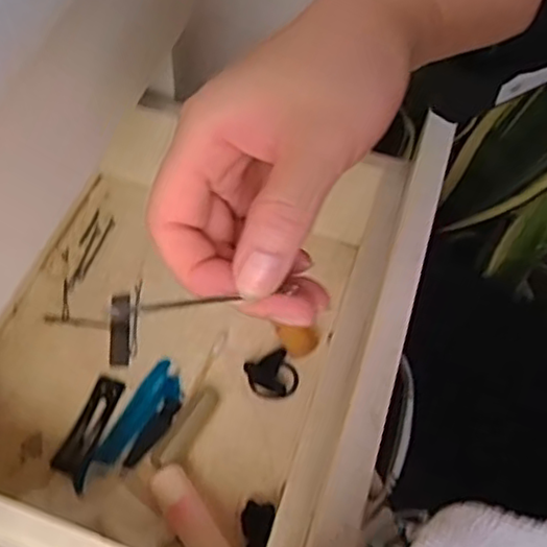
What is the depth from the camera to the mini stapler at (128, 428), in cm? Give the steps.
Opposite edges: (172, 363), (79, 494)
True size parallel to the image plane ≈ 9.8 cm
Apparent size = √((172 − 79)² + (494 − 363)²) = 161 px
Focal length ≈ 690 px
Depth = focal length × true size ÷ apparent size = 690 × 9.8 ÷ 161 = 42.0 cm
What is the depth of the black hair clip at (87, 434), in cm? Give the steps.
Opposite edges: (121, 381), (75, 490)
True size parallel to the image plane ≈ 7.2 cm
Apparent size = √((121 − 75)² + (490 − 381)²) = 118 px
Depth = focal length × true size ÷ apparent size = 690 × 7.2 ÷ 118 = 42.1 cm
